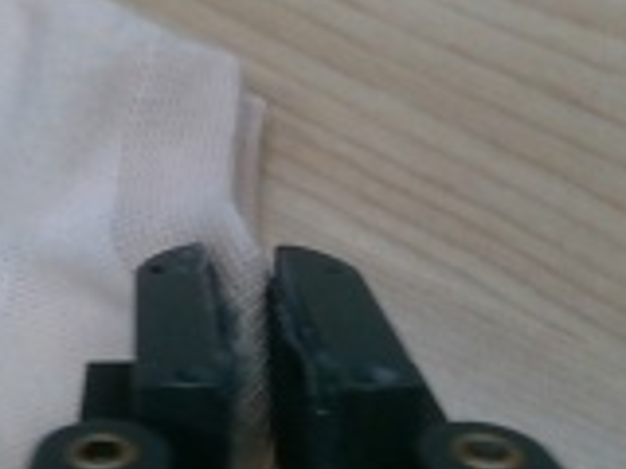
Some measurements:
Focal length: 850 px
**How much more distant from the viewpoint is the point at 514,189 than the point at 248,173?**
0.021 m

**Which is farther out, the point at 549,21 or the point at 545,302?**
The point at 549,21

**Determine whether the point at 193,134 or the point at 369,213 is closer to the camera.**
The point at 193,134

